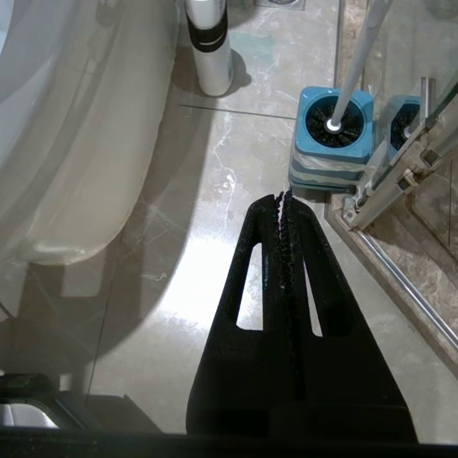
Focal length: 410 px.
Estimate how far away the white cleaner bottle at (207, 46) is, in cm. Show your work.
Physical span ≈ 5.4 cm
Opposite edges: (193, 48), (229, 45)
Span in the image = √((229 − 193)² + (48 − 45)²) = 36 px
Distance from the camera = focal length × physical span / span in the image = 410 × 5.4 / 36 = 61.5 cm
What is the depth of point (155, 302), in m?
0.650
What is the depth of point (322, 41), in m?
0.743
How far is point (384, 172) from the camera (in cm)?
48.1
